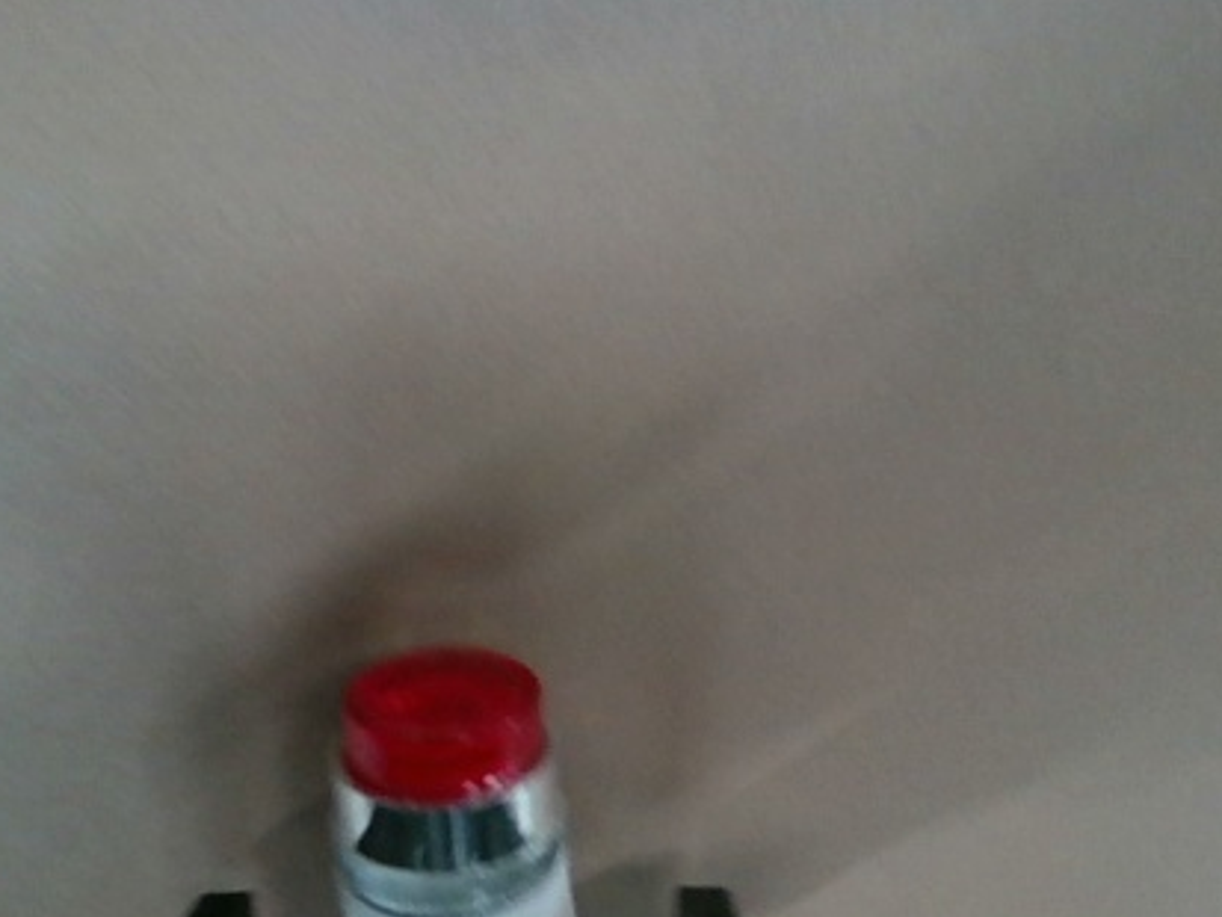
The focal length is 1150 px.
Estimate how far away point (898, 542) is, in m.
0.14
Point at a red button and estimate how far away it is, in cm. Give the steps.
Location: (442, 720)
Endpoints: (347, 727), (542, 727)
Apparent size = 542 − 347 = 195 px
Physical size ≈ 2.2 cm
Depth = focal length × physical size ÷ apparent size = 1150 × 2.2 ÷ 195 = 13.0 cm
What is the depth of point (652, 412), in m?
0.13
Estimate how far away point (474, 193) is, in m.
0.12
